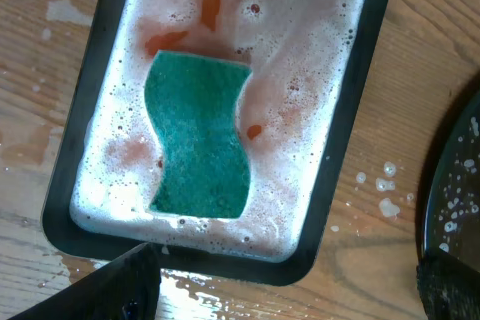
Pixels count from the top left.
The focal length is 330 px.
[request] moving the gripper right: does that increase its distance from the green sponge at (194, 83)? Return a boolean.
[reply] True
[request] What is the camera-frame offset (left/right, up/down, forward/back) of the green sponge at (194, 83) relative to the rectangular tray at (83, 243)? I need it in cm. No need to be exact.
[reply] right by 7, up by 11, forward by 0
